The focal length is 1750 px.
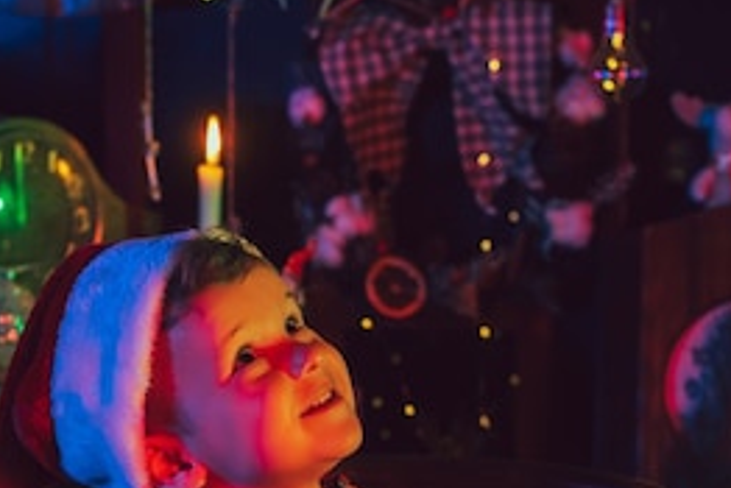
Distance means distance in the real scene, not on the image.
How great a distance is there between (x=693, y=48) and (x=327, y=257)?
1272 mm

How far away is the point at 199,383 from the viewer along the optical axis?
2.23 meters

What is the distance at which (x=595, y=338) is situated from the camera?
529cm

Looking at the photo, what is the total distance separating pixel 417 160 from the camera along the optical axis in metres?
5.58

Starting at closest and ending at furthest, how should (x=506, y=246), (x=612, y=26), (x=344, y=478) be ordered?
(x=344, y=478), (x=612, y=26), (x=506, y=246)

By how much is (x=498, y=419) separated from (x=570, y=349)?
313mm

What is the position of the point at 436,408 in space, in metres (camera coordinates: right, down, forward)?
(0.22, 0.51, 5.46)

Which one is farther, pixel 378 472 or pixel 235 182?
pixel 235 182

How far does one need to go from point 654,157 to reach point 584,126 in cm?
27

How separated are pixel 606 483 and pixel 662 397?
226 cm

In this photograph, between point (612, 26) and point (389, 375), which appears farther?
point (389, 375)

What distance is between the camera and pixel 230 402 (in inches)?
86.7

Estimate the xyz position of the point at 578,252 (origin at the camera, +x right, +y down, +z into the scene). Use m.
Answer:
(0.64, 0.03, 5.28)

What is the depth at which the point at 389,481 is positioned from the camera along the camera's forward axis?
2.66 metres

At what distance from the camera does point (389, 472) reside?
2.67 m

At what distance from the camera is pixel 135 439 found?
7.19 ft

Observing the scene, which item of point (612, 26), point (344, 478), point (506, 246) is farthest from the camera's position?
point (506, 246)

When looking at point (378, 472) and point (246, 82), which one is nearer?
point (378, 472)

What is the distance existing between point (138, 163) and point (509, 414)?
1378mm

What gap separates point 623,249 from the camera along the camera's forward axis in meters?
4.89

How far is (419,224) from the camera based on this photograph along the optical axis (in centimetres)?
556

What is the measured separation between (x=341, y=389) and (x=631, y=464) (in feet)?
8.95

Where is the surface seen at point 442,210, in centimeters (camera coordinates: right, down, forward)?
(24, -10, 556)
